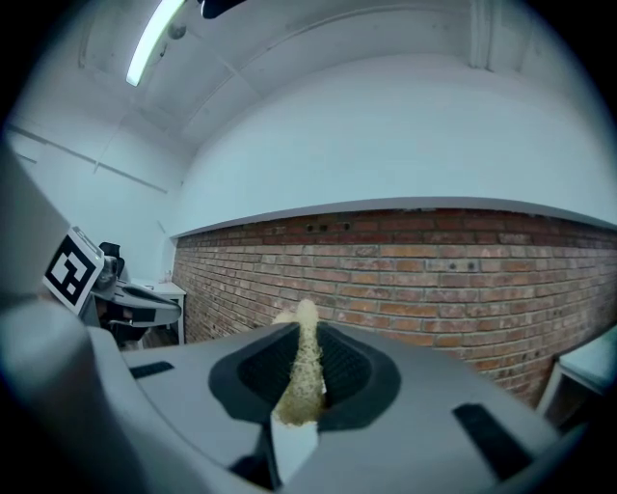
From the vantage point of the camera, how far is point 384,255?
1.851 feet

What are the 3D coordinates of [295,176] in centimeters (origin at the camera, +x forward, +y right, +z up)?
(68.0, -6.9, 36.8)

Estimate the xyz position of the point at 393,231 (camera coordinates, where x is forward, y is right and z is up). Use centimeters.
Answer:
(56.2, 35.5, 7.9)

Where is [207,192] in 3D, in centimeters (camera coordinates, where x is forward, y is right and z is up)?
(119.0, -97.9, 55.4)

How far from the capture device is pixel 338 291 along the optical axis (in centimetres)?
62.0

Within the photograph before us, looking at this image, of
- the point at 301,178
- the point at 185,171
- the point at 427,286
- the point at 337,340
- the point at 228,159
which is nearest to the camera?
the point at 337,340

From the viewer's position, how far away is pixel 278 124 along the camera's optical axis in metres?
0.886

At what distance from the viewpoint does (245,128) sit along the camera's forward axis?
1.160 meters

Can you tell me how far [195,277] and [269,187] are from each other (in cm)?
125.0

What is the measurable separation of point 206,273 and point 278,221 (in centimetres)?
88.5

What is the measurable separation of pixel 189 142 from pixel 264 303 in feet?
10.114

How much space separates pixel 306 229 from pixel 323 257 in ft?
0.595

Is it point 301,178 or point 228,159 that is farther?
point 228,159

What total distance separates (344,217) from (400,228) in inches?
10.02

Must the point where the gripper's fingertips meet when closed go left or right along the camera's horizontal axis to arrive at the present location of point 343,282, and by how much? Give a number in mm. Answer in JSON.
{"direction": "right", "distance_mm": 156}

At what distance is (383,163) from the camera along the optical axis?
489 millimetres

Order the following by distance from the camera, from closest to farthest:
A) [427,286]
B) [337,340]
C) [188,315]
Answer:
[337,340]
[427,286]
[188,315]

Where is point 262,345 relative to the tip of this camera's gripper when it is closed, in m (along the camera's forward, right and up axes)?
(-0.037, -0.019, 0.001)

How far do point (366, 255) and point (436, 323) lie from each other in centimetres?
39.5

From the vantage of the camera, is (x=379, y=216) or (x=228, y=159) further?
(x=228, y=159)

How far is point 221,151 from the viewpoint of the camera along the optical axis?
51.01 inches

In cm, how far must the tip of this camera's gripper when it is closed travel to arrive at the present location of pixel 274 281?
71.9

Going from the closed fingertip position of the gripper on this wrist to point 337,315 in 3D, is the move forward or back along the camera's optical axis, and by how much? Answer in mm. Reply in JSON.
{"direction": "forward", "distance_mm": 493}

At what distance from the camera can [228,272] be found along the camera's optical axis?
1003mm

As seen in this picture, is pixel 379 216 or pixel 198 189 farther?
pixel 198 189

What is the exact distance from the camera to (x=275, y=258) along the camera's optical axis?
0.816m

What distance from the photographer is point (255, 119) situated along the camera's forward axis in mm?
1112
